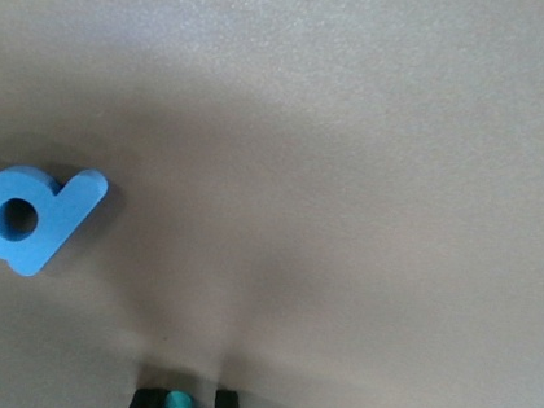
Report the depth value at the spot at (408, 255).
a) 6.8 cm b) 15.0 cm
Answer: b
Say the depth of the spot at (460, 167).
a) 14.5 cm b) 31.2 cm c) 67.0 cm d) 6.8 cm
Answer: a
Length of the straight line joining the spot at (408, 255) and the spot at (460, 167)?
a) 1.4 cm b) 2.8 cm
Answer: b
